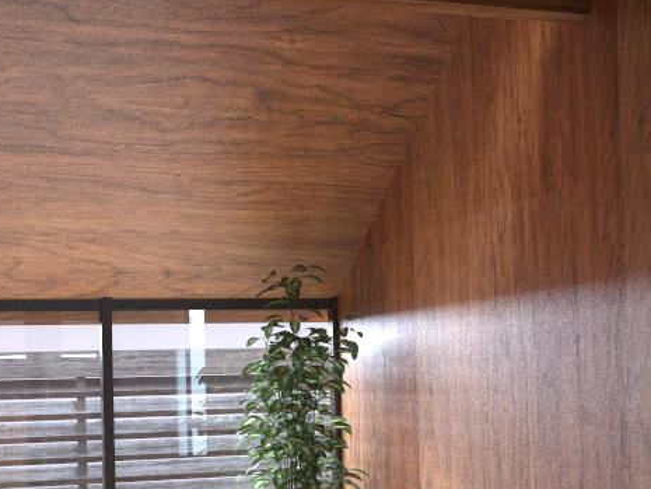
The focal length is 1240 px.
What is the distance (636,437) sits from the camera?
3.73 m

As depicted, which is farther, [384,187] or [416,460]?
[384,187]

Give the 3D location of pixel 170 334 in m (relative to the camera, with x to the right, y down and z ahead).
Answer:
(-0.77, 0.44, 6.12)

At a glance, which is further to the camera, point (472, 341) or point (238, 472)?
point (238, 472)

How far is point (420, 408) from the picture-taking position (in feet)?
17.5

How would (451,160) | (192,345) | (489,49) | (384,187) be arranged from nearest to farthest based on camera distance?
(489,49), (451,160), (384,187), (192,345)

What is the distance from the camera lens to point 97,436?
5.95 metres

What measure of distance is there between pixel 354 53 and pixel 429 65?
335 millimetres

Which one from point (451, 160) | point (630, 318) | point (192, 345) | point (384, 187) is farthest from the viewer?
point (192, 345)

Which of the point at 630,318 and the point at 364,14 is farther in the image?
the point at 364,14

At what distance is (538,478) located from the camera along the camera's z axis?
432cm

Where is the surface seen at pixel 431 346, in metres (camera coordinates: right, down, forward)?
(0.45, 0.43, 5.23)

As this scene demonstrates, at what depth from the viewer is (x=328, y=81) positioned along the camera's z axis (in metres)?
5.11

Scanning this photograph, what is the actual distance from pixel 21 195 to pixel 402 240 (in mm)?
1656

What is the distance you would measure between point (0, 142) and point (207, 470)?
199 centimetres

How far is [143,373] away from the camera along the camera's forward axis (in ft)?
19.9

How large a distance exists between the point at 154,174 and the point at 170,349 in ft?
3.64

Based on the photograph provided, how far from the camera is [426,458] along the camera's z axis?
5266 mm

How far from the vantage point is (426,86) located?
17.2 ft

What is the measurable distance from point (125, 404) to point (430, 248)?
5.83 feet

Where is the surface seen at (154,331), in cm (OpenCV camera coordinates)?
(-84, 43, 610)

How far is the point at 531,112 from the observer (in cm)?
443

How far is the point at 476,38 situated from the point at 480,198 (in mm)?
618
